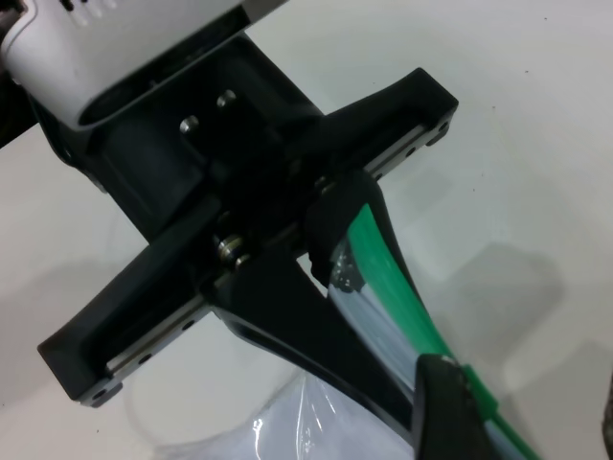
pixel (352, 61) range from camera: 0.43 meters
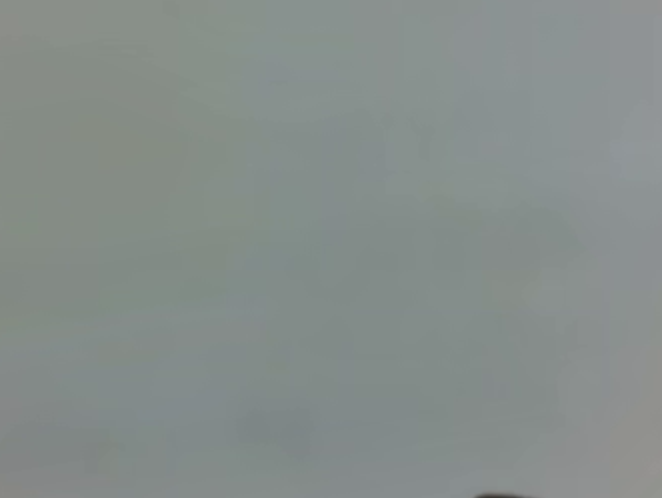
pixel (603, 115) range from camera: 0.61 meters
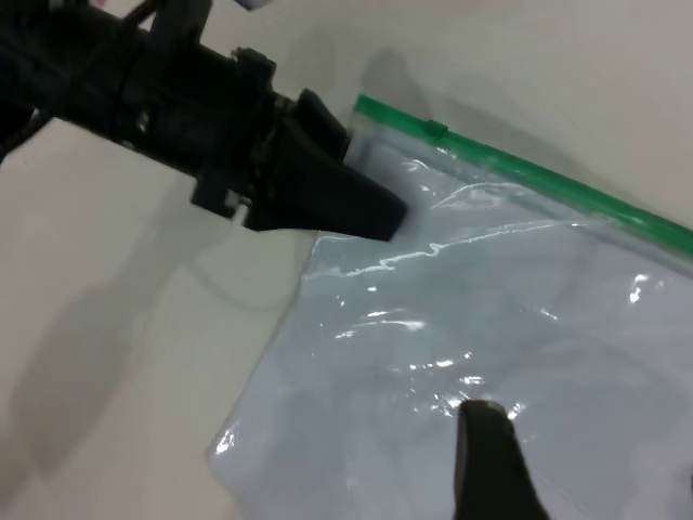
pixel (156, 60) range from camera: 0.26 meters
